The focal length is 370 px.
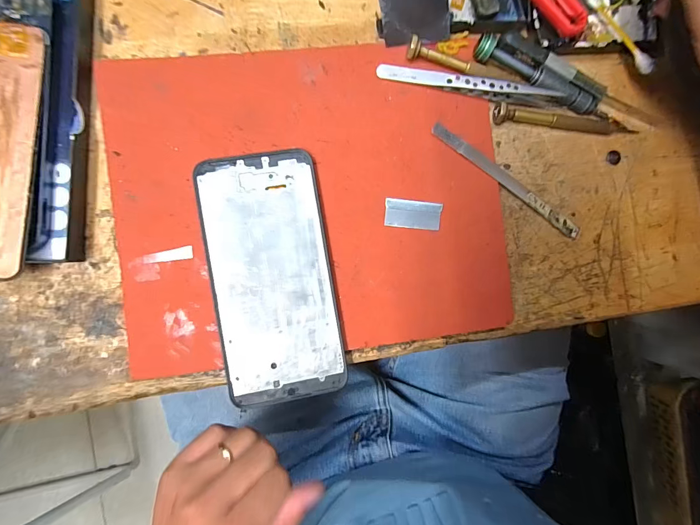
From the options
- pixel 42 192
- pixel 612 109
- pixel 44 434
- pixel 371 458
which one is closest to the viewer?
pixel 42 192

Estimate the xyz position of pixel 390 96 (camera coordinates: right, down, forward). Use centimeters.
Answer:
(2.8, -11.3, 24.6)

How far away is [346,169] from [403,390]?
283mm

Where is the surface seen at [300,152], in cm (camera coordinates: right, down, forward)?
(-3.2, -7.2, 24.0)

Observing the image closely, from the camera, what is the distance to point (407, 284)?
249mm

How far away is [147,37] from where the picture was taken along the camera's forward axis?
0.243m

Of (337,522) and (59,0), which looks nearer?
(59,0)

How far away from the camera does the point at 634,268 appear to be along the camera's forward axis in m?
0.261

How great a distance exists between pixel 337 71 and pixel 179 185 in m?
0.129

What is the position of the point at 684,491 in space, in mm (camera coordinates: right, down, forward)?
(371, 253, 392)

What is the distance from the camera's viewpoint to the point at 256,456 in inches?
10.48

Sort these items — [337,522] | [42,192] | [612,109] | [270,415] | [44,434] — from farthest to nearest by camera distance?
[44,434]
[270,415]
[337,522]
[612,109]
[42,192]

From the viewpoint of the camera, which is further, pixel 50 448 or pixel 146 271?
pixel 50 448

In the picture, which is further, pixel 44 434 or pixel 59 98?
pixel 44 434

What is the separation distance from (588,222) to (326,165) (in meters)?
0.194

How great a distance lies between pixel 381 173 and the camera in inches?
9.71

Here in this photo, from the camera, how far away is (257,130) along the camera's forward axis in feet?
0.801

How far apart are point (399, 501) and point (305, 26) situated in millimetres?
370

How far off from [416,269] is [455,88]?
12.5cm

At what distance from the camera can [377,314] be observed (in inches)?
9.74

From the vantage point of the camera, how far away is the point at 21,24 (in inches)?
9.11

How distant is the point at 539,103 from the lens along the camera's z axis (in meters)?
0.254

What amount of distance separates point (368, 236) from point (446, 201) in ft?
0.194
